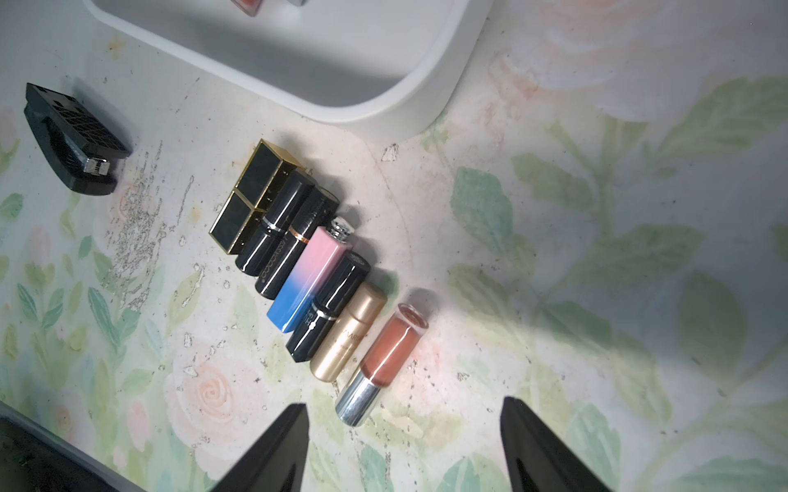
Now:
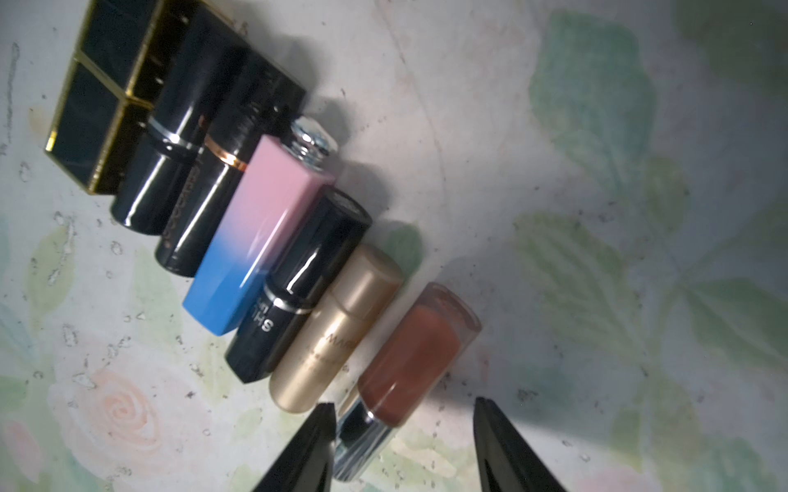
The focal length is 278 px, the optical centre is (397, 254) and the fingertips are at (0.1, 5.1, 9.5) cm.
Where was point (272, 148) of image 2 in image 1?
[321, 232]
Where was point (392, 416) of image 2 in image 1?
[380, 381]
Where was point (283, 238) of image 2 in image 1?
[323, 278]
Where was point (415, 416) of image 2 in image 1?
[395, 389]
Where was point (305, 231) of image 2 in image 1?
[335, 274]
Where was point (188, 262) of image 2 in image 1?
[273, 291]
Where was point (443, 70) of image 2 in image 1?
[408, 193]
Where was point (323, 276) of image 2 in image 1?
[343, 299]
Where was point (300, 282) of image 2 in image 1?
[332, 302]
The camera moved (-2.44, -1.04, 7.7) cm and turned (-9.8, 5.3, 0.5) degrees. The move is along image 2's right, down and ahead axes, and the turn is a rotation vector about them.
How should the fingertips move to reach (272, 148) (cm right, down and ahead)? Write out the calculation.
In image 1: (321, 232)
Lens distortion: small, but non-square pixels can throw off triangulation
Depth by eye ~ 8.5 cm
Right of the camera ~ -3.8 cm
Down from the camera ~ -3.0 cm
From the fingertips = (right, down, depth) - fingertips = (-3.8, -3.0, 8.5) - (0.1, 5.1, 9.5) = (-3.9, -8.1, -1.0) cm
Is that point where the fingertips would close? no
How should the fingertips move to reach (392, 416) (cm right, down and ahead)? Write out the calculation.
In image 1: (380, 381)
Lens distortion: small
Without the rotation = (380, 381) rotated by (9.8, -5.3, -0.5) degrees = (357, 328)
Disparity in y = 328 - 416 = -88 px
Pixels from centre = 328 - 254 = 74 px
Depth = (focal length * move down - pixels from centre * move ahead) / disparity = (278 * (-1.04) - 74 * 7.7) / (-88) = (-289.12 - 569.8) / (-88) = -858.92 / (-88) = 9.8 cm
Right of the camera ~ -0.2 cm
Down from the camera ~ 5.3 cm
From the fingertips = (right, down, depth) - fingertips = (-0.2, 5.3, 9.8) - (0.1, 5.1, 9.5) = (-0.3, 0.2, 0.3) cm
Is that point where the fingertips would close? yes
